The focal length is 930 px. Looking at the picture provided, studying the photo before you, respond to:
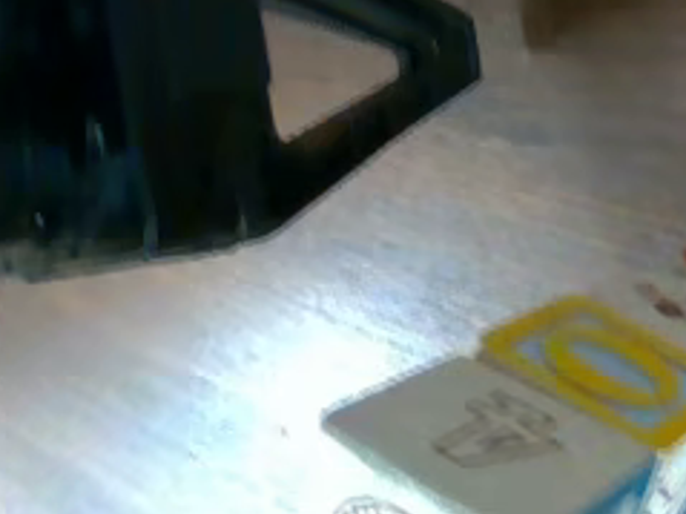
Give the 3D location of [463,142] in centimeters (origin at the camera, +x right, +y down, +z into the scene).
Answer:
(3.0, -2.8, 23.2)

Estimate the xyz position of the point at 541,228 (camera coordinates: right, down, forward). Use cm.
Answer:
(4.7, -0.6, 22.1)

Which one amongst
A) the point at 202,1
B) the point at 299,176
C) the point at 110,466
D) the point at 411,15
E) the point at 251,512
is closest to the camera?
the point at 202,1

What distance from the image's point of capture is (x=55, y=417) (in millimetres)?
394

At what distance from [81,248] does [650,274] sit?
95 mm

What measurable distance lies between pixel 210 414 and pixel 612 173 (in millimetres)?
172

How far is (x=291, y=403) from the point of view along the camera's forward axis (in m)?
0.291

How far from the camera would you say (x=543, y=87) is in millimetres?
214

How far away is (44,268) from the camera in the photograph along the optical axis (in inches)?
6.28

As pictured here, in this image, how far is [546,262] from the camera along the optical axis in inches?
8.69

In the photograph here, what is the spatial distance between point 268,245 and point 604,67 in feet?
0.393

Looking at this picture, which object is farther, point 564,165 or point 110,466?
point 110,466

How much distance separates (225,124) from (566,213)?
110mm

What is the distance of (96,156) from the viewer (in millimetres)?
136

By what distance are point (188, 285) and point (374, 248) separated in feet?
0.281

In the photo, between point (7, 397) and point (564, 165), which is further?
point (7, 397)

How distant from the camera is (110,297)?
1.149 ft

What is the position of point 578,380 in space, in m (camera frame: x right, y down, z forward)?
(0.031, 0.016, 0.122)

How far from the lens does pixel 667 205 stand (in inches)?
7.83

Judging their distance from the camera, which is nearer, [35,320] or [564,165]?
[564,165]

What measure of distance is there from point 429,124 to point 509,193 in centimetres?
2.9

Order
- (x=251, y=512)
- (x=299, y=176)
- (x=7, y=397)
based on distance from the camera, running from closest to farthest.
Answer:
(x=299, y=176) → (x=251, y=512) → (x=7, y=397)

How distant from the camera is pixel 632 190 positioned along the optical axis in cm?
20.3
